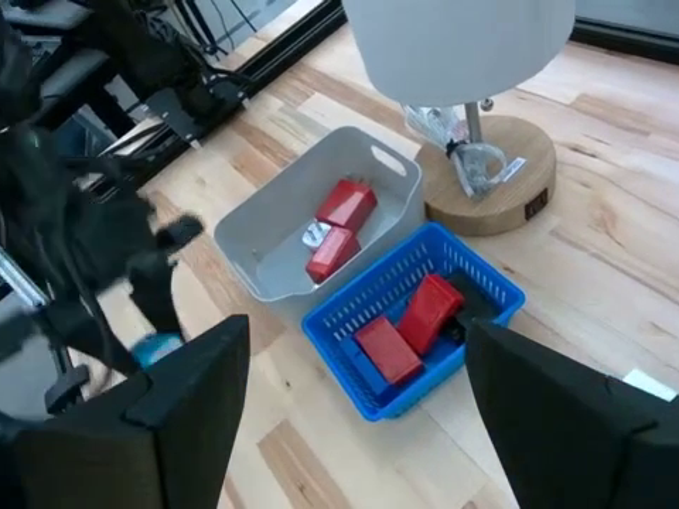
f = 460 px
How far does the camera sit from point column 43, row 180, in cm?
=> approx. 30.7 centimeters
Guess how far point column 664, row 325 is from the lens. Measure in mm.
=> approx. 364 millimeters
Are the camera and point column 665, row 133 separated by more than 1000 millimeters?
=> nope
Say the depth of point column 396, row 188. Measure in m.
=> approx. 0.502 meters
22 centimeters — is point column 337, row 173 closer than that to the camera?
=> nope
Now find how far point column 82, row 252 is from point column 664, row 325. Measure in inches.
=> approx. 17.1 inches
